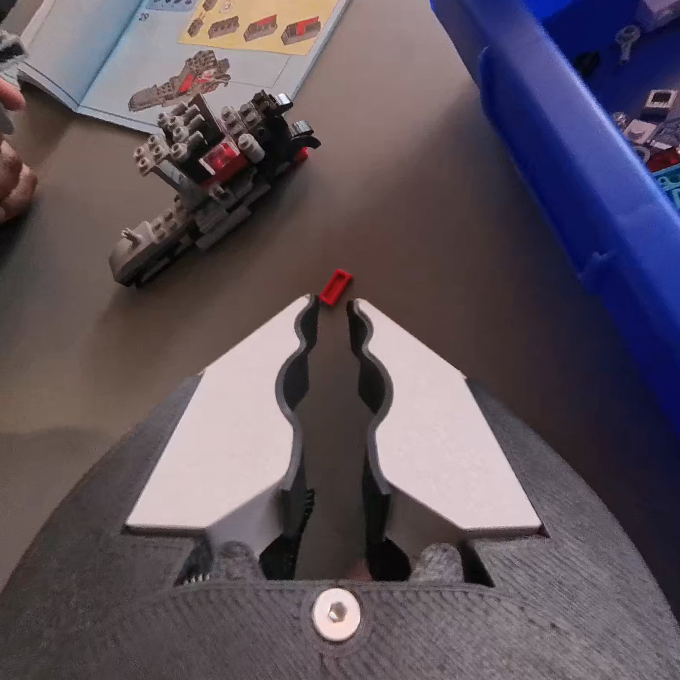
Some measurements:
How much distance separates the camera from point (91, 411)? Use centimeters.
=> About 21.4 centimeters from the camera.
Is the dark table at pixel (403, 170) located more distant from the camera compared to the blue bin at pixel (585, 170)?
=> yes
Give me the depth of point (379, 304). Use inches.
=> Estimated at 6.6 inches.
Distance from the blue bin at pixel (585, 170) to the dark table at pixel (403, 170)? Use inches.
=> Best guess: 3.7 inches.
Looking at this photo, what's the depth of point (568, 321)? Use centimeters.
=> About 13.9 centimeters.
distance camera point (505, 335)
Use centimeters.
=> It's about 14.5 centimeters away.
